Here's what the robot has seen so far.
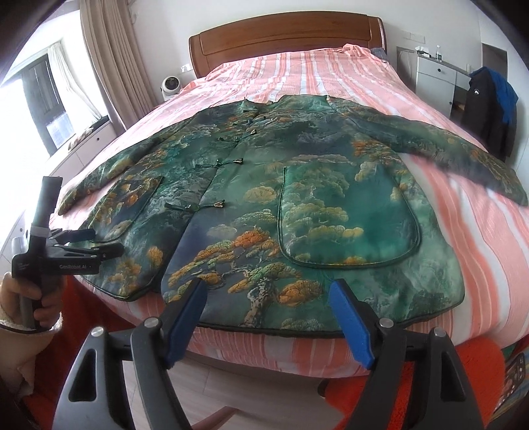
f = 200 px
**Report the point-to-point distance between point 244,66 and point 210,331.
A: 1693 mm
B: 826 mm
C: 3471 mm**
A

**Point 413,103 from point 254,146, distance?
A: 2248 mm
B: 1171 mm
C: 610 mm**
C

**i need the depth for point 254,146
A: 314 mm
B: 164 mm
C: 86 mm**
A

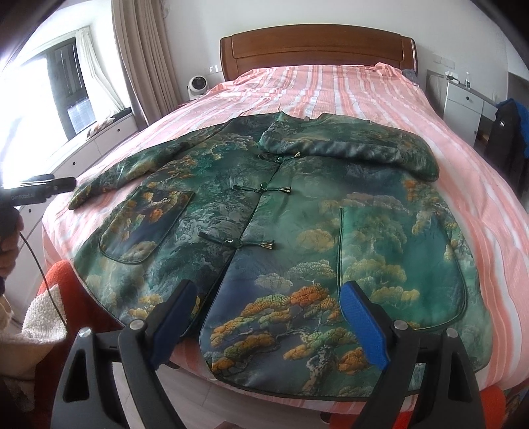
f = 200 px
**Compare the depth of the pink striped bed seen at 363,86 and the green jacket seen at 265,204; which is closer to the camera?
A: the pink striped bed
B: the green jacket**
B

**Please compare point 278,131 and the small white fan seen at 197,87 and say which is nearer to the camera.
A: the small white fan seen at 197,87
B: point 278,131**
B

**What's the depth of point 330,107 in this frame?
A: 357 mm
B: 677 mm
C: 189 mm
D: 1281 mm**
B

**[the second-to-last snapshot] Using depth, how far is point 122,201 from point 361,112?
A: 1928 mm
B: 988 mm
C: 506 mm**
C

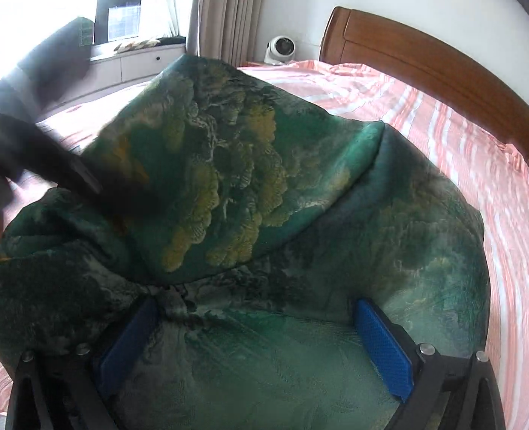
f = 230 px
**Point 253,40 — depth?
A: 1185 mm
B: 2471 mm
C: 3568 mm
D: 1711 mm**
D

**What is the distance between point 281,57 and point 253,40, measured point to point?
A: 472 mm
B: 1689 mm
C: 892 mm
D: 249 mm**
A

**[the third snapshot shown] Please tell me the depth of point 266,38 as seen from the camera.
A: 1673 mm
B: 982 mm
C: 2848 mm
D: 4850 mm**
A

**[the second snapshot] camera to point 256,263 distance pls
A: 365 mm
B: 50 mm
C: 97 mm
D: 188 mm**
D

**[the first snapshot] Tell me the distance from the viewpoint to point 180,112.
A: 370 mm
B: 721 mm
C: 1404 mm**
B

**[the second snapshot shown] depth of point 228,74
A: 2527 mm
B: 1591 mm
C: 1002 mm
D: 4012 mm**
B

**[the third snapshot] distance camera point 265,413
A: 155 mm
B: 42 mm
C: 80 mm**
C

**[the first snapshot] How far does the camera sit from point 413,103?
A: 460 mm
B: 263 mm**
A

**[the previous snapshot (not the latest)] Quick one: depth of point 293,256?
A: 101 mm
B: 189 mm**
B

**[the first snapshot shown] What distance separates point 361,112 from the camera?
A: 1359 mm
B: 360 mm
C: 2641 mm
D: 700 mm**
B

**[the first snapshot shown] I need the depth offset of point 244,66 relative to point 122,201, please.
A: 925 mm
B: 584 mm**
A

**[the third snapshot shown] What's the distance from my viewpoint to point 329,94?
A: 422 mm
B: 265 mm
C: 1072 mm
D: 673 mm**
D

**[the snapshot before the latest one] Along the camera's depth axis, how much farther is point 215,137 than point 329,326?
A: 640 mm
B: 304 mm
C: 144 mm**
B

